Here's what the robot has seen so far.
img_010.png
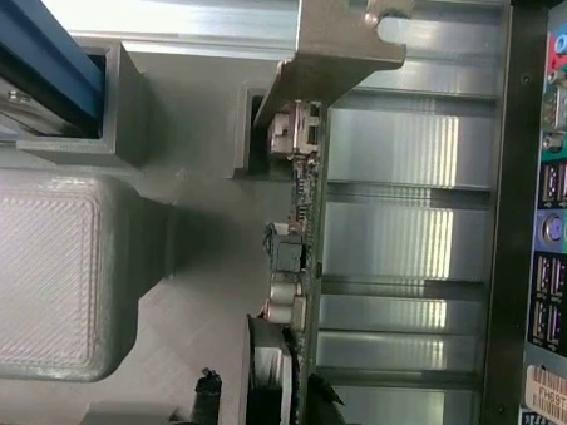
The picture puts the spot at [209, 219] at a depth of 20.3 cm.
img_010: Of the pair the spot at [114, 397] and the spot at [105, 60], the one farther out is the spot at [114, 397].
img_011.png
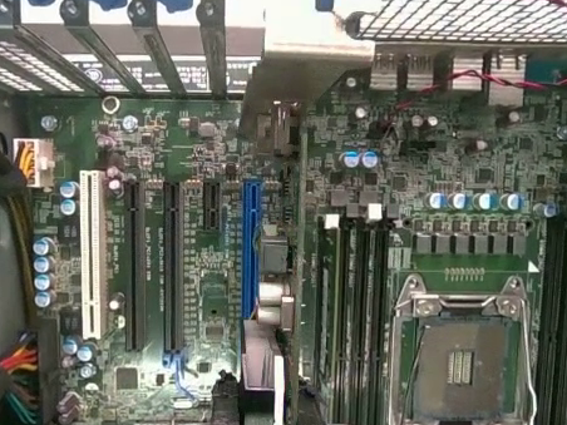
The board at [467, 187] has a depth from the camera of 27.3 cm.
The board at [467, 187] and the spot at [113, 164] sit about 18.7 cm from each other.
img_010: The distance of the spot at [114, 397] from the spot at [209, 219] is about 8.4 cm.
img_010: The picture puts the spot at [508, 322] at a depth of 20.6 cm.
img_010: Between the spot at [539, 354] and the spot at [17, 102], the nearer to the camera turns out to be the spot at [17, 102].
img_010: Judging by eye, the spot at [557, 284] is 19.1 cm from the camera.
